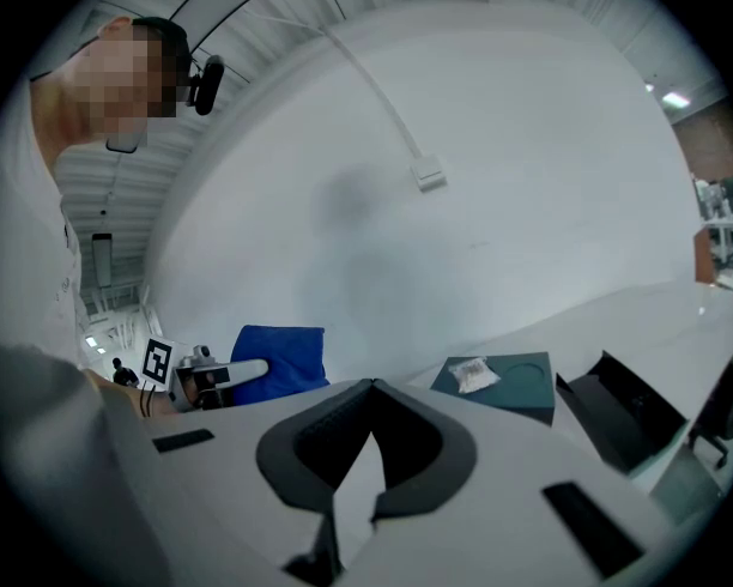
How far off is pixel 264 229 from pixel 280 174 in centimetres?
24.3

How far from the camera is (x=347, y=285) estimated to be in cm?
63.5

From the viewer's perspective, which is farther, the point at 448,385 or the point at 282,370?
the point at 448,385

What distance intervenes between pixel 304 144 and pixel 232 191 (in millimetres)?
462

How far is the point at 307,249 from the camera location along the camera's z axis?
0.657 m

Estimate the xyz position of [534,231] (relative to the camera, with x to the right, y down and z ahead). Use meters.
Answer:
(0.524, -0.194, 0.424)

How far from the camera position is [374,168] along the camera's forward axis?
1.746 feet

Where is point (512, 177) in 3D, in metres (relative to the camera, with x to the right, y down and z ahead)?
(0.453, -0.363, 0.413)

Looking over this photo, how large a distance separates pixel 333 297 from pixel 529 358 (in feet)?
1.976

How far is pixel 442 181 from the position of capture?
47.5cm

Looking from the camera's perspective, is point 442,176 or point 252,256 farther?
point 252,256

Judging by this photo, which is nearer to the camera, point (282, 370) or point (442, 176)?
point (282, 370)

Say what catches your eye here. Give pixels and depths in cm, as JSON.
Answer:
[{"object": "cloth", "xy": [277, 363], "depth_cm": 22.1}]

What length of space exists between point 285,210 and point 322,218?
0.182m

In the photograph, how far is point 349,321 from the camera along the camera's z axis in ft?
2.165

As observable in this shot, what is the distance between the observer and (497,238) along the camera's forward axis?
467 millimetres

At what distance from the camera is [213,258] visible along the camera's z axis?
0.848 meters

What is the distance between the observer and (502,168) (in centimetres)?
41.6
